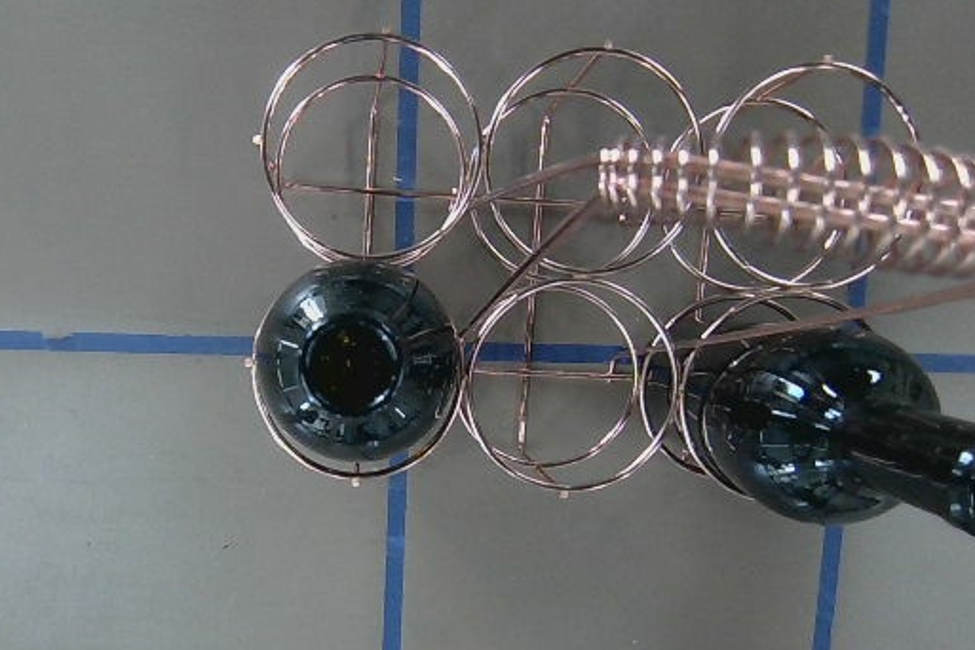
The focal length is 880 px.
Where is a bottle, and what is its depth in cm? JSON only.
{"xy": [820, 422], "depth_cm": 29.0}
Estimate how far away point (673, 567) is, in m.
0.480
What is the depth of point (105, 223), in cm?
45.6
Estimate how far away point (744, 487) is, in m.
0.326
